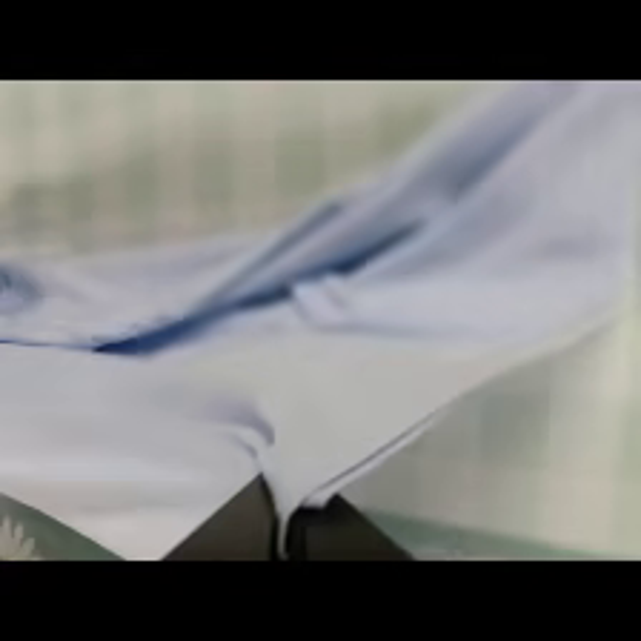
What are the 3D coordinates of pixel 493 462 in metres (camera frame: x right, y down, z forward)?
(0.131, 0.064, 0.398)

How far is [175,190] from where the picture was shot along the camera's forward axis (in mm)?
485

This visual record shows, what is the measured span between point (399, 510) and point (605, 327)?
0.17 meters

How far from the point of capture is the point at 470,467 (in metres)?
0.41

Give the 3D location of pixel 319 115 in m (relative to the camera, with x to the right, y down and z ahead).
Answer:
(0.027, -0.157, 0.429)

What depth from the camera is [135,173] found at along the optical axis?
1.657ft

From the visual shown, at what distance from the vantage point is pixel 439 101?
1.277 feet

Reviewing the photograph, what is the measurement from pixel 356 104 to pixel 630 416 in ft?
0.81

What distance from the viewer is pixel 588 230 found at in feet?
1.18

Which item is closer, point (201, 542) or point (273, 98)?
point (201, 542)

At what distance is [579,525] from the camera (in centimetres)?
37.3

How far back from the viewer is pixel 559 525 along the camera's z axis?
1.243 ft

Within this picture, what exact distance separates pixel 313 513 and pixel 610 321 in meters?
0.27

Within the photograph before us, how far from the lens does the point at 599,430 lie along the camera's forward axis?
366 mm

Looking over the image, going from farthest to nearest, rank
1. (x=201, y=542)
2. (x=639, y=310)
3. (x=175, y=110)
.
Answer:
(x=175, y=110) → (x=639, y=310) → (x=201, y=542)

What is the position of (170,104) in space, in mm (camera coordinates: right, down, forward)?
(-81, -189, 491)

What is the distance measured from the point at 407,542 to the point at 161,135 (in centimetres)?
34.1

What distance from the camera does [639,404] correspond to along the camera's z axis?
0.36 m

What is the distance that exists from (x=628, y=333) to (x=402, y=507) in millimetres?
171

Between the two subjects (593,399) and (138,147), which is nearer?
(593,399)

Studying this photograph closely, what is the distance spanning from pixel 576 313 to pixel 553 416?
60 mm

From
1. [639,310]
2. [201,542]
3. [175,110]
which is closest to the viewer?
[201,542]
